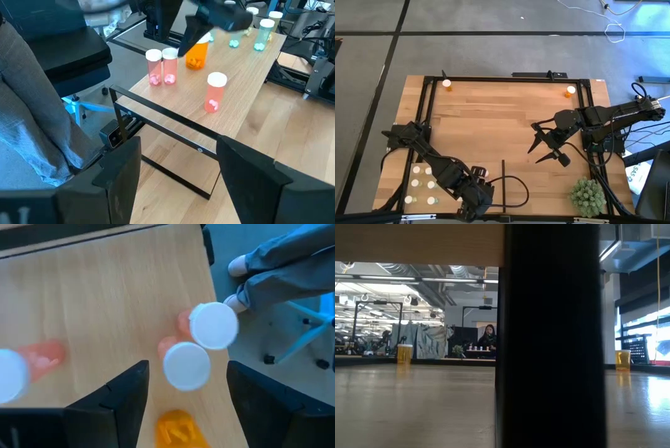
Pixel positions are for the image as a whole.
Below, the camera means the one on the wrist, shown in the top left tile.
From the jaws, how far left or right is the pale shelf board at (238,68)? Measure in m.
0.139 metres right.
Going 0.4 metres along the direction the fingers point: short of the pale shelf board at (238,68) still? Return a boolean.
False
